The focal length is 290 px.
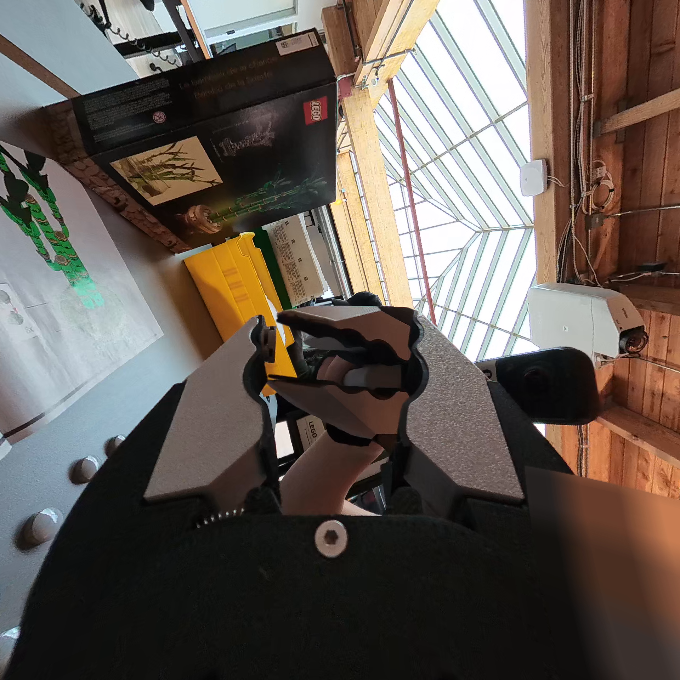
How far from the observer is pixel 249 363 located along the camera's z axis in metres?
0.10

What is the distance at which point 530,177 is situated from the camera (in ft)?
7.42

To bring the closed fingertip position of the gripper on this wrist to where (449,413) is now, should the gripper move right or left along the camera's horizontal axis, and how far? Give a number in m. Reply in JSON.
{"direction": "right", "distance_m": 0.031}

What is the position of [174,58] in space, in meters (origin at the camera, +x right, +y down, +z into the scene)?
(-1.945, -3.302, 3.352)

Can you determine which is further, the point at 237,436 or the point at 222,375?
the point at 222,375

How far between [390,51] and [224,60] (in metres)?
6.69

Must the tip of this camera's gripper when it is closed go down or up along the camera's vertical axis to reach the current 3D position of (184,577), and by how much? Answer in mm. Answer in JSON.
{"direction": "down", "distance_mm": 52}

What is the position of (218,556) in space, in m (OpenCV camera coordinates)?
(-0.020, 0.037, 0.048)

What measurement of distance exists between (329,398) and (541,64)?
2984 mm

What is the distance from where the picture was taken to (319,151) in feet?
1.12

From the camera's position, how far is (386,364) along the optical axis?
182 mm

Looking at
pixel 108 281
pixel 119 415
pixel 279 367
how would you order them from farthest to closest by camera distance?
pixel 279 367 → pixel 108 281 → pixel 119 415

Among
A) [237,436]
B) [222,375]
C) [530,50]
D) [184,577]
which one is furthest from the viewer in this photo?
[530,50]

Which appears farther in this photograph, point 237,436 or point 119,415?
point 119,415

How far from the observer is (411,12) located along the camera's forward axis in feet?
13.54

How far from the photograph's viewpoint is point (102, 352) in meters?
0.23

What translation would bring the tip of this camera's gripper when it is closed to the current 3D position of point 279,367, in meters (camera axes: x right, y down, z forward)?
(-0.123, 0.070, 0.429)

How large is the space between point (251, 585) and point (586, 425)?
389.2 centimetres

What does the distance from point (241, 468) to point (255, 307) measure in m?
0.46

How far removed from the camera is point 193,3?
4.43 meters

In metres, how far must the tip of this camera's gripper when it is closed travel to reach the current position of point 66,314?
0.21

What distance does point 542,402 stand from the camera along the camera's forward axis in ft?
0.57

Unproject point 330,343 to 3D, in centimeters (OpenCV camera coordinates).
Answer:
(-0.6, 0.2, 18.1)

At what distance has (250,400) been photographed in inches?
3.29

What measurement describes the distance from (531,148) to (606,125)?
43.6 cm

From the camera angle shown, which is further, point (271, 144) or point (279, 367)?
point (279, 367)

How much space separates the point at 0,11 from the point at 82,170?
0.446ft
